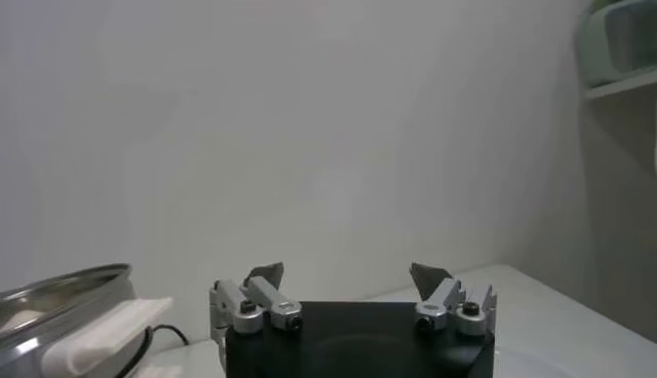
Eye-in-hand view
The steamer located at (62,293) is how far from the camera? 39.6 centimetres
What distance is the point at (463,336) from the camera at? 13.9 centimetres
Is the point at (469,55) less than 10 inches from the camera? no
